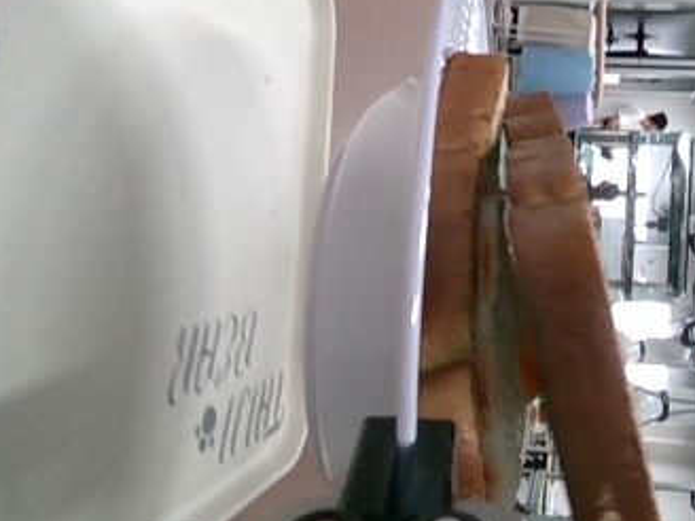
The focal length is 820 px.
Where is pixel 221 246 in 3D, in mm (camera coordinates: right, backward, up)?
(-53, -366, 7)

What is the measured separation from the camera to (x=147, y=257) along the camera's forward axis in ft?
1.013

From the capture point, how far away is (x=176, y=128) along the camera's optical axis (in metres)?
0.321

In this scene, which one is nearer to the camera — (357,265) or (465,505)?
(465,505)

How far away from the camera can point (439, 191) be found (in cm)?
20.5

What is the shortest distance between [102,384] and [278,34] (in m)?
0.202

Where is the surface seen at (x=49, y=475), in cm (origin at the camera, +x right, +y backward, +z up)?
(-8.8, -26.5, -6.3)

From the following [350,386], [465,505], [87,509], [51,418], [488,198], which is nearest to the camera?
[465,505]

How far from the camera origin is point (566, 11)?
1.195 meters

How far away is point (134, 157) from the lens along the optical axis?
29.5 cm

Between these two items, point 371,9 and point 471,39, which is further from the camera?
point 371,9

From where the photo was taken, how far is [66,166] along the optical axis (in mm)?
259

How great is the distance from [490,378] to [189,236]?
182 mm

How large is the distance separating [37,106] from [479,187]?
13.0 centimetres

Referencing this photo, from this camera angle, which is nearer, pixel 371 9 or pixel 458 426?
pixel 458 426

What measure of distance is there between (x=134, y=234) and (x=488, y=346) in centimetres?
15.7

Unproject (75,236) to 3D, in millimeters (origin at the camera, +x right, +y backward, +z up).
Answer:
(-83, -266, 8)

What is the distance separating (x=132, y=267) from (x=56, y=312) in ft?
0.142

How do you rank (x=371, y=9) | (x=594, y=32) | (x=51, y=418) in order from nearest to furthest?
(x=51, y=418)
(x=371, y=9)
(x=594, y=32)

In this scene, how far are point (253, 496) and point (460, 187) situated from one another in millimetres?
258

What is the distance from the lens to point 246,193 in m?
0.389

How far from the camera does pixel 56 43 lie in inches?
9.76

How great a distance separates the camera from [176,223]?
327 mm
